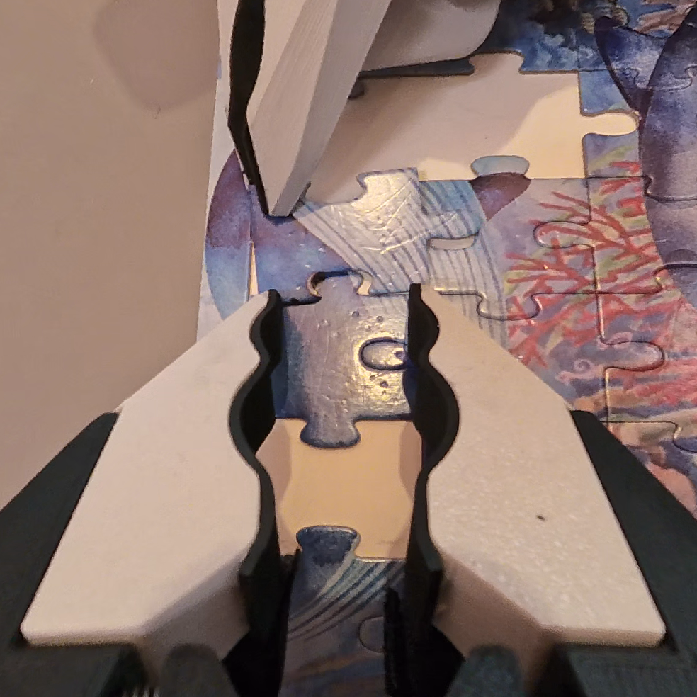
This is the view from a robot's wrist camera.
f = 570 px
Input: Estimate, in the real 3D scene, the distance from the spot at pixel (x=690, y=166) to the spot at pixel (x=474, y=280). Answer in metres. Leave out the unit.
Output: 0.069
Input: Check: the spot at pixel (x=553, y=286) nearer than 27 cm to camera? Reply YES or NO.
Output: YES
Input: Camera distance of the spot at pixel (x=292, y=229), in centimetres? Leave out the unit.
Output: 16.2
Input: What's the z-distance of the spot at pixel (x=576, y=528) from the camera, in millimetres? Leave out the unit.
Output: 73
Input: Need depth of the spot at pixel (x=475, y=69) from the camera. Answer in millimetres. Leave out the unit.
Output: 171
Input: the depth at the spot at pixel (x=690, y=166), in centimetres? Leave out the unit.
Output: 16.0
